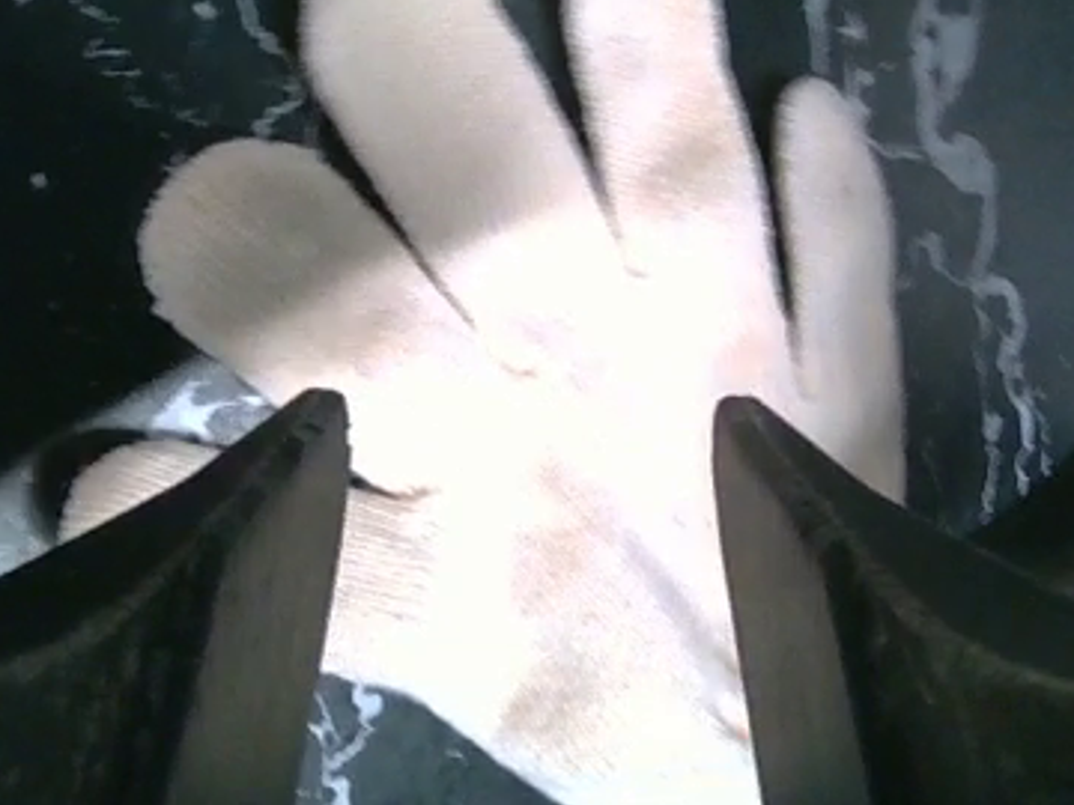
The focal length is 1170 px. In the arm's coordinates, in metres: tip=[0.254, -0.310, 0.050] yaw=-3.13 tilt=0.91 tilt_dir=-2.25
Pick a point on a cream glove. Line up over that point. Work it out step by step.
Cream glove: at (535, 365)
Spot straight below the gripper: (399, 364)
Offset right in the picture ≈ 0.025 m
Offset up in the picture ≈ -0.004 m
Picture right, in the arm's axes = (cos(yaw), sin(yaw)) = (cos(-3.13), sin(-3.13)) = (-1.000, -0.012)
Picture up, in the arm's axes = (-sin(yaw), cos(yaw)) = (0.012, -1.000)
Move = offset right × picture right + offset up × picture up = 0.025 × (-1.000, -0.012) + (-0.004) × (0.012, -1.000) = (-0.025, 0.004) m
New position = tip + move = (0.254, -0.310) + (-0.025, 0.004) = (0.229, -0.306) m
Distance to move = √((-0.025)² + 0.004²) = 0.025 m
Already lined up (within 0.02 m)? 0.025 ≥ 0.02, so no
